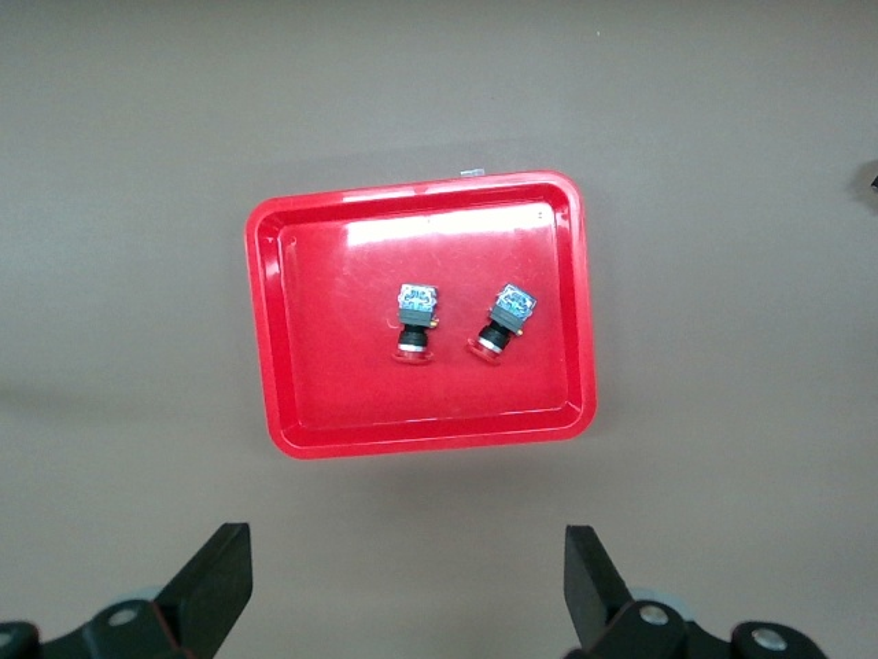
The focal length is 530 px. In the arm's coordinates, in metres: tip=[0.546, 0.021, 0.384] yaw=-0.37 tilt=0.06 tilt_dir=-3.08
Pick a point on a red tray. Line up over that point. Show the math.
Red tray: pixel (331, 254)
Where the gripper would land: (455, 351)
Offset right in the image ≈ -0.127 m
Offset up in the image ≈ 0.102 m
Image right, in the arm's axes = (cos(yaw), sin(yaw)) = (cos(-0.37), sin(-0.37)) = (0.932, -0.362)
Image up, in the arm's axes = (-sin(yaw), cos(yaw)) = (0.362, 0.932)
Move = offset right × image right + offset up × image up = -0.127 × (0.932, -0.362) + 0.102 × (0.362, 0.932) = (-0.081, 0.141) m
New position = tip + move = (0.546, 0.021) + (-0.081, 0.141) = (0.465, 0.162) m
Distance to move = √((-0.081)² + 0.141²) = 0.163 m
Already lined up (within 0.02 m)? 0.163 ≥ 0.02, so no
